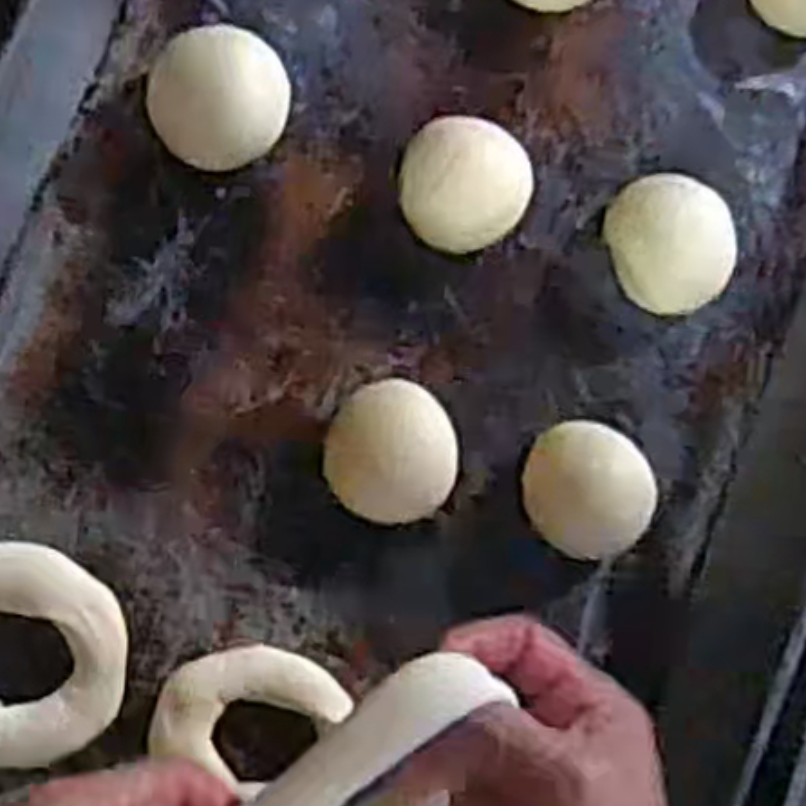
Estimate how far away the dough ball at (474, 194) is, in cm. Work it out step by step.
Endpoints: (463, 115), (463, 255)
True size ≈ 6.0 cm
Size in the image = 255 − 115 = 140 px
Focal length ≈ 1300 px
Distance = focal length × true size / size in the image = 1300 × 6.0 / 140 = 55.7 cm
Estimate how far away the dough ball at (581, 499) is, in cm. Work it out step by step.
Endpoints: (589, 420), (589, 561)
True size ≈ 6.1 cm
Size in the image = 561 − 420 = 141 px
Distance = focal length × true size / size in the image = 1300 × 6.1 / 141 = 56.2 cm
